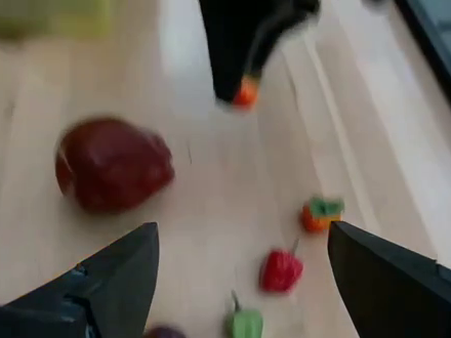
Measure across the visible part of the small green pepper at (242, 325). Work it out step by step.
True size ≈ 2.3 cm
Opposite edges: (229, 325), (262, 327)
Apparent size = √((262 - 229)² + (327 - 325)²) = 33 px
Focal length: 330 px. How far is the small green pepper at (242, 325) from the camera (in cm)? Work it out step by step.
Distance = focal length · true size / apparent size = 330 · 2.3 / 33 = 23.0 cm
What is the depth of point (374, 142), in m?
0.352
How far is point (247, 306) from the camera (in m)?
0.260
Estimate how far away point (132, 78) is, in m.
0.346
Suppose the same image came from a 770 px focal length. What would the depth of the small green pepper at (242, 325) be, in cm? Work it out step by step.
Distance = focal length · true size / apparent size = 770 · 2.3 / 33 = 53.7 cm
